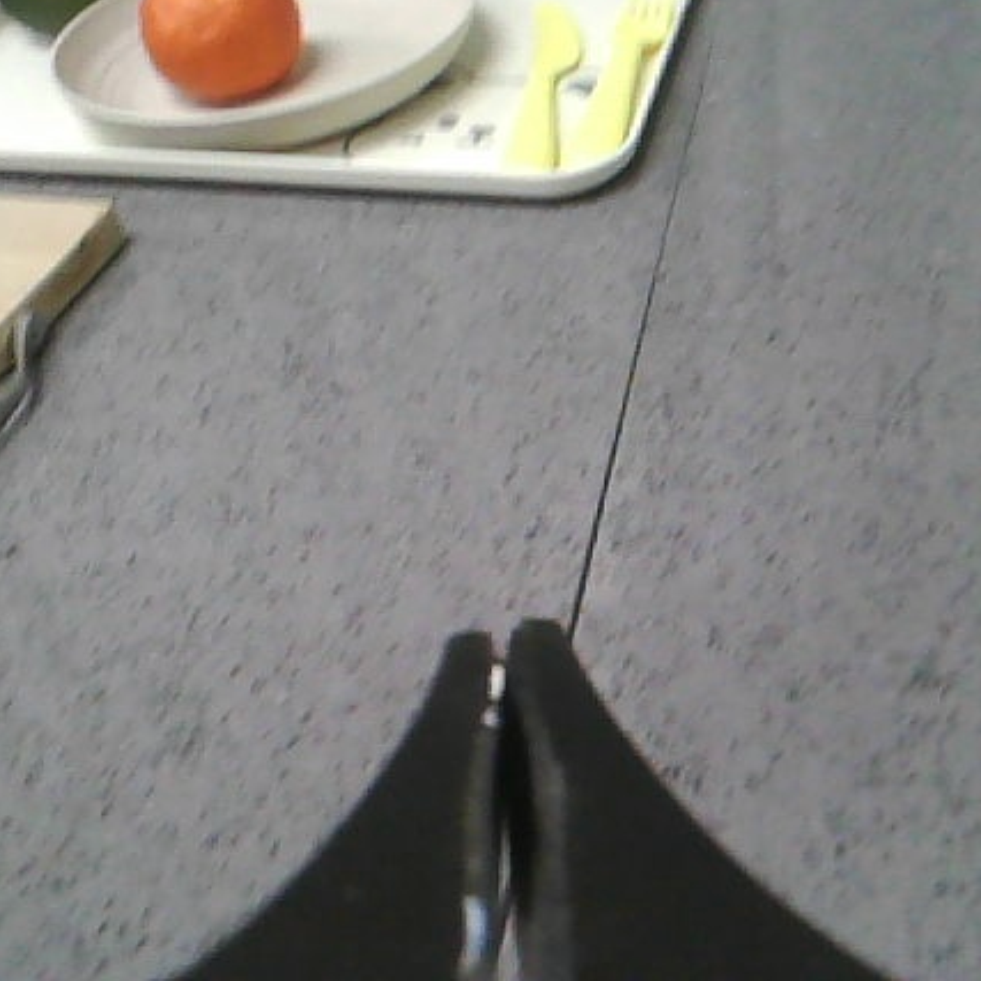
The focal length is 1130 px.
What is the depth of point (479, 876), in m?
0.073
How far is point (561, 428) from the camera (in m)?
0.339
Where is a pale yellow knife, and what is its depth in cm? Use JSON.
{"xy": [534, 148], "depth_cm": 46.0}
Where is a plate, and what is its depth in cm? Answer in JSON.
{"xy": [384, 3], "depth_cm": 60.1}
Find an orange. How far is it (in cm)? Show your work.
Location: (221, 17)
Opposite edges: (144, 44), (298, 6)
Size in the image = sqrt((298 - 144)^2 + (44 - 6)^2) = 159 px
Physical size ≈ 6.9 cm
Depth = focal length * physical size / size in the image = 1130 * 6.9 / 159 = 49.0 cm
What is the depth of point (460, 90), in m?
0.516
